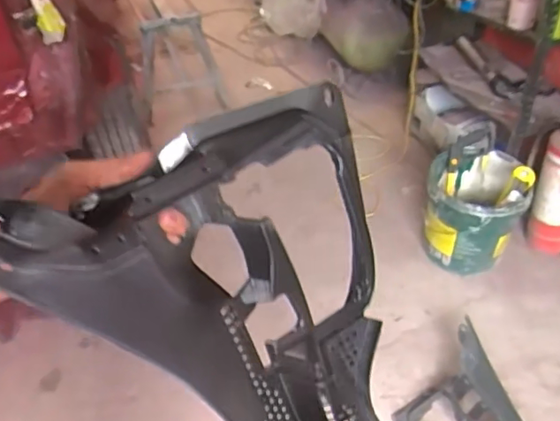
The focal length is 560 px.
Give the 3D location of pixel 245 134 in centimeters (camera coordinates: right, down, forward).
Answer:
(-2.9, -6.3, 47.2)

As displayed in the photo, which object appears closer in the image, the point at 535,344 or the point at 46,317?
the point at 535,344

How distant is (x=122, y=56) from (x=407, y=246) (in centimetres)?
109.9

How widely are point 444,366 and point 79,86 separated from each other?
4.032 ft

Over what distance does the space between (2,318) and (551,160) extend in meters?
1.714

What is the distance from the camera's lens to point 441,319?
164.6cm

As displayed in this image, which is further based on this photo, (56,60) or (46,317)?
(46,317)

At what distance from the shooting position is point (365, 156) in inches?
88.41

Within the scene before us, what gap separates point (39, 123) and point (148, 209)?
3.906 feet

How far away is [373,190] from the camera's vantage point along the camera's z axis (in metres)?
2.102

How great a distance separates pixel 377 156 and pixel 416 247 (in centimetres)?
53.3

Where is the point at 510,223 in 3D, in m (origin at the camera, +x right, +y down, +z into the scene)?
(0.682, 0.038, 1.662)

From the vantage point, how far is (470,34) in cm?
233.4

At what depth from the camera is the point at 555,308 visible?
1578 mm

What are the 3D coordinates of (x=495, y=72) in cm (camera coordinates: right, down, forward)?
(75.2, -47.8, 195.7)

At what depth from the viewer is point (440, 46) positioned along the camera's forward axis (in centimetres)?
231.1

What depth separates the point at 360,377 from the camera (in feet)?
1.758

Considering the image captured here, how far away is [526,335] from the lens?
1514 millimetres

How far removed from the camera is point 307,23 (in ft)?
9.223

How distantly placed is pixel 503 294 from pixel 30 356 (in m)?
1.393

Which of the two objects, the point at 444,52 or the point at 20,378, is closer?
the point at 20,378

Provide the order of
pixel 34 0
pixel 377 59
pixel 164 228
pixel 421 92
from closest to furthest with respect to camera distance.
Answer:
pixel 164 228 → pixel 34 0 → pixel 421 92 → pixel 377 59

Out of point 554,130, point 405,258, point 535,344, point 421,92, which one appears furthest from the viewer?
point 421,92
